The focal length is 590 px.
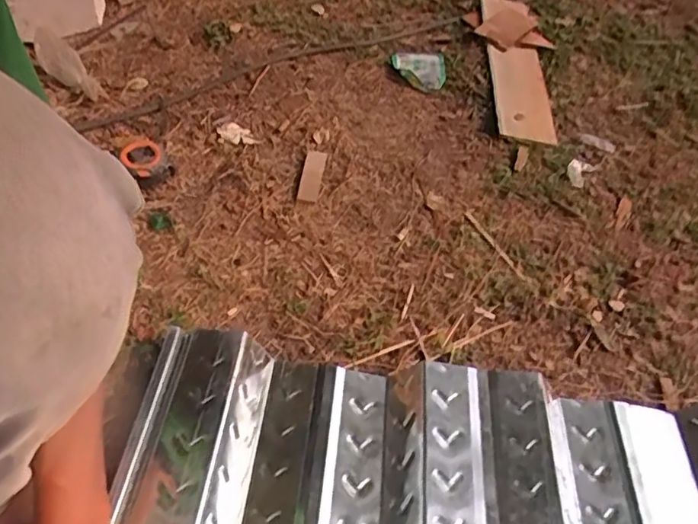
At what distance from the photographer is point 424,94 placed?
1007 mm

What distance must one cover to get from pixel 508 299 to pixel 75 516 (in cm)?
56.2

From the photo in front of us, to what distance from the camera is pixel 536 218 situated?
872 millimetres

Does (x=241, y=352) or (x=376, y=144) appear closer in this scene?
(x=241, y=352)

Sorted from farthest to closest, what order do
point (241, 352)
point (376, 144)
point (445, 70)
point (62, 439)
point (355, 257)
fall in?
point (445, 70) → point (376, 144) → point (355, 257) → point (241, 352) → point (62, 439)

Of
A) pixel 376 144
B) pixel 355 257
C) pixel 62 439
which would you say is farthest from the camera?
pixel 376 144

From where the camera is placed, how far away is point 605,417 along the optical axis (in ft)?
2.186

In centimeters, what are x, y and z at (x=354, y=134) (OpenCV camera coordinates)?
(0.9, -20.3, 93.7)

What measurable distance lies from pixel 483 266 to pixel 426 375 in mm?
230

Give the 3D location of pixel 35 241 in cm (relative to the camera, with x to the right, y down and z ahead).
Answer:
(-9.8, -0.7, 18.5)

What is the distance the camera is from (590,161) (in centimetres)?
97.7

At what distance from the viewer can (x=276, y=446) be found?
0.616 m

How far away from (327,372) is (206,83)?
567mm

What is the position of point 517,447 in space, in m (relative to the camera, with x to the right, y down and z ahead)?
(0.174, 0.191, 0.605)

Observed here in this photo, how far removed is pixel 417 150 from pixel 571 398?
449 millimetres

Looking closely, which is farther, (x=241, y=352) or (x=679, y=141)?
(x=679, y=141)

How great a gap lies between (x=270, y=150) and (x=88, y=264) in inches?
28.48

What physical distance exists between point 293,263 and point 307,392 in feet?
0.641

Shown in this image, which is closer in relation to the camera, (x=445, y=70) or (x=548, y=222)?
(x=548, y=222)

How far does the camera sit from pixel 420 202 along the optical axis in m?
0.873

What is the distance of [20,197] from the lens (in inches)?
7.05

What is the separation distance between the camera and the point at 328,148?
0.913 metres

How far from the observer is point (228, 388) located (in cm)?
60.4
